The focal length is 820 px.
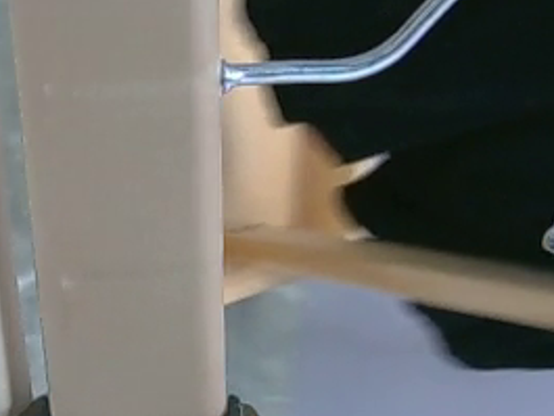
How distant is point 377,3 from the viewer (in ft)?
1.078

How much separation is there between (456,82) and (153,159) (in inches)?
9.19

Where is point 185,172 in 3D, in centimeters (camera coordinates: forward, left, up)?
(11.9, 1.3, 0.5)

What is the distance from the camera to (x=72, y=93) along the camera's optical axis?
11.2 centimetres

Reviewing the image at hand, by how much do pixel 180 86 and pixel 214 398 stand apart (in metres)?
0.049

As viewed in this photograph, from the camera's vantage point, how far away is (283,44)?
0.354 m

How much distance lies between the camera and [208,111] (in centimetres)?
11.9

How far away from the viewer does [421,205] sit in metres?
0.446

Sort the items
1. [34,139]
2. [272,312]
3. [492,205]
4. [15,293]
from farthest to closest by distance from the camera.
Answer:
[272,312], [492,205], [15,293], [34,139]

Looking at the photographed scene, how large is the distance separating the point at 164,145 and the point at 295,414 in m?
0.553

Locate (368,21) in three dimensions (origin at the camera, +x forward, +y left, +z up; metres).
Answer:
(0.333, -0.034, 0.070)

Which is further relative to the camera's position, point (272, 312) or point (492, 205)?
point (272, 312)

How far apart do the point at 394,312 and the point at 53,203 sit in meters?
0.511

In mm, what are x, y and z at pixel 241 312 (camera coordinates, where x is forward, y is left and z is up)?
(559, 25, -71)

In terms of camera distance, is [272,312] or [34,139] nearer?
[34,139]

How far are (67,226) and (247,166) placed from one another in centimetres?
41.4

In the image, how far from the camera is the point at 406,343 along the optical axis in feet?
1.974

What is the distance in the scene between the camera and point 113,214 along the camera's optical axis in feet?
0.384

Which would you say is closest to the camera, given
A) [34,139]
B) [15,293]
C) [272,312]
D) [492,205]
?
[34,139]

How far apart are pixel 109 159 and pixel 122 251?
14 mm

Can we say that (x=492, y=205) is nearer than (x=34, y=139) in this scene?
No

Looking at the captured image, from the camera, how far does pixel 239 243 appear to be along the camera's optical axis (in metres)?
0.472

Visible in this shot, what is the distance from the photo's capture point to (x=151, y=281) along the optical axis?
4.77 inches
